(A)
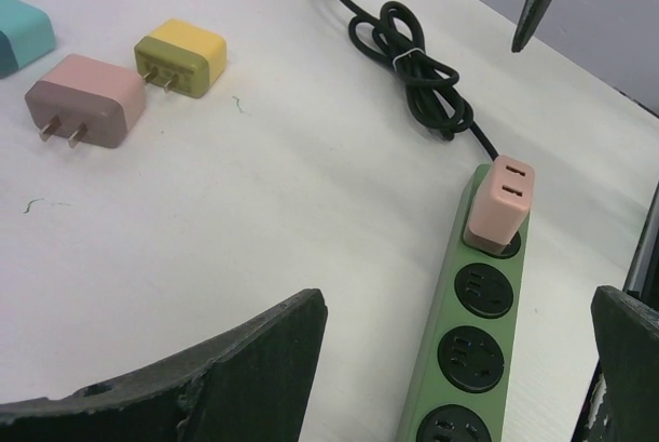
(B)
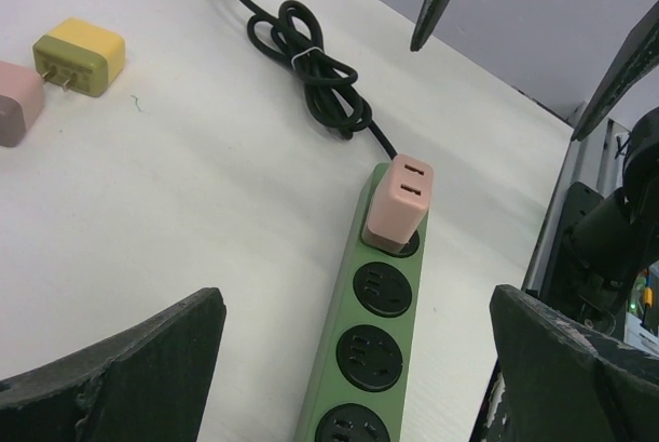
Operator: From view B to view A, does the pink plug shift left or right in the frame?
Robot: right
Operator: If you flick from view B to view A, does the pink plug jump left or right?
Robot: right
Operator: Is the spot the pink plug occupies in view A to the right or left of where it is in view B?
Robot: right
